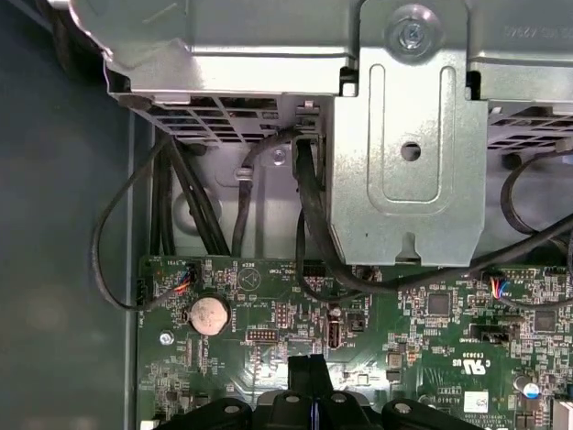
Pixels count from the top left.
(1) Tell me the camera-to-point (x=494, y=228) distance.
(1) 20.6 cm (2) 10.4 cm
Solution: (1) 20.6 cm
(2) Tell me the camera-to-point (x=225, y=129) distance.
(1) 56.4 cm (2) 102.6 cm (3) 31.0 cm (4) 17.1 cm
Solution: (4) 17.1 cm
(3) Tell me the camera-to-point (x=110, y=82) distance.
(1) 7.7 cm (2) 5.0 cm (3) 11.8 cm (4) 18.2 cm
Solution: (3) 11.8 cm
